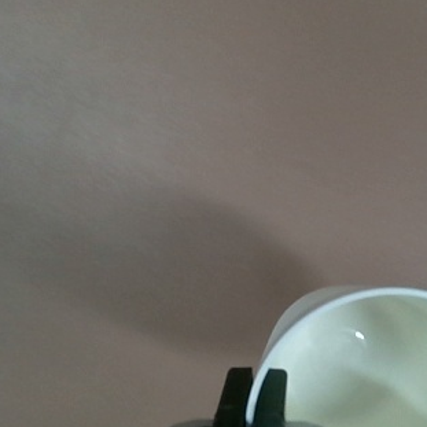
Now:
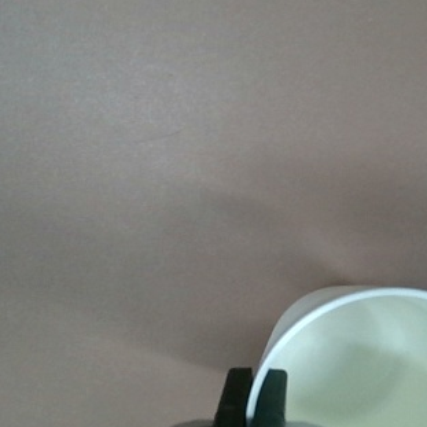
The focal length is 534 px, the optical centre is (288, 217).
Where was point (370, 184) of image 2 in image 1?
[8, 56]
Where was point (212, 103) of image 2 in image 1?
out of view
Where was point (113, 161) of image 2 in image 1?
out of view
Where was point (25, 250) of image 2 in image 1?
out of view
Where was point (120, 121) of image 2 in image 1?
out of view
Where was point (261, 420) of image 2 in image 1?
on the gripper
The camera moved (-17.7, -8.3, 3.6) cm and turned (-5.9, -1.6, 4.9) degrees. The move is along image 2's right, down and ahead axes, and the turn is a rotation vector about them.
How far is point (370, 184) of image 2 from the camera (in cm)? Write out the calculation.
Match in image 1: (8, 56)
Lens distortion: small
Without the rotation = (8, 56) rotated by (5.9, 1.6, -4.9) degrees = (2, 22)
Shift in x = 2 - 370 = -368 px
Pixels from centre = 2 - 288 = -286 px
Depth = (focal length * move right - pixels from centre * move ahead) / shift = (534 * (-17.7) - (-286) * 3.6) / (-368) = (-9451.8 - (-1029.6)) / (-368) = -8422.2 / (-368) = 22.9 cm
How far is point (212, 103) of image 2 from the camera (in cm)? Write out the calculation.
Match in image 1: out of view, so can't triangulate
Depth by eye: about 22.4 cm
